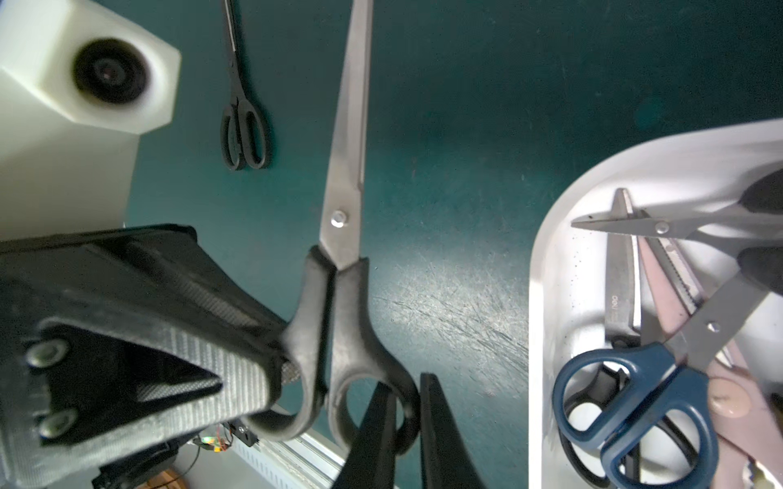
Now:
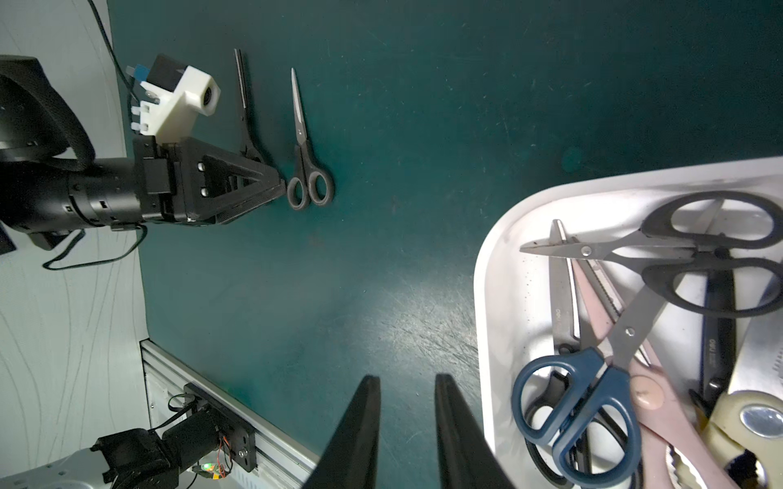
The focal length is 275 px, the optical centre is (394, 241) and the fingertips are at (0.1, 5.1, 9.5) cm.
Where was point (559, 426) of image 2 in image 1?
[613, 429]
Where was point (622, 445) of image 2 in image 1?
[688, 455]
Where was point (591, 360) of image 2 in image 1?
[658, 358]
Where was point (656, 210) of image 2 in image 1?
[764, 179]
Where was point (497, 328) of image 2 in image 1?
[550, 317]
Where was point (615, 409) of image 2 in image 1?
[685, 415]
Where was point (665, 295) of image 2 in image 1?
[773, 285]
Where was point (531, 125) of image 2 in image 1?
[598, 68]
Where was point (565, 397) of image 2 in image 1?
[621, 397]
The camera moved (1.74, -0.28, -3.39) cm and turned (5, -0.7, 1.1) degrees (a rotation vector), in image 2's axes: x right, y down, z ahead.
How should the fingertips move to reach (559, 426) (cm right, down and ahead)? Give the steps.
In image 1: (613, 429)
Lens distortion: small
With the camera's turn undone = (613, 429) rotated by (-5, 0.7, -1.1) degrees = (638, 464)
Disparity in x = 638 − 559 = 79 px
Pixels from centre = 638 − 394 = 244 px
Depth = (focal length × move right − pixels from centre × move ahead) ÷ disparity = (275 × 1.74 − 244 × (-3.39)) ÷ 79 = (478.5 − (-827.16)) ÷ 79 = 1305.66 ÷ 79 = 16.5 cm
Right of the camera ≈ 9.9 cm
Down from the camera ≈ 10.4 cm
From the fingertips = (right, down, depth) − fingertips = (9.9, 10.4, 16.5) − (0.1, 5.1, 9.5) = (9.8, 5.3, 7.0) cm
Would the fingertips close on that exact spot? no
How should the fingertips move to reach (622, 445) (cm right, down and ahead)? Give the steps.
In image 1: (688, 455)
Lens distortion: small
With the camera's turn undone = (688, 455) rotated by (-5, 0.7, -1.1) degrees = (723, 493)
Disparity in x = 723 − 622 = 101 px
Pixels from centre = 723 − 394 = 329 px
Depth = (focal length × move right − pixels from centre × move ahead) ÷ disparity = (275 × 1.74 − 329 × (-3.39)) ÷ 101 = (478.5 − (-1115.31)) ÷ 101 = 1593.81 ÷ 101 = 15.8 cm
Right of the camera ≈ 13.1 cm
Down from the camera ≈ 11.1 cm
From the fingertips = (right, down, depth) − fingertips = (13.1, 11.1, 15.8) − (0.1, 5.1, 9.5) = (13.0, 6.0, 6.3) cm
Would the fingertips close on that exact spot? no
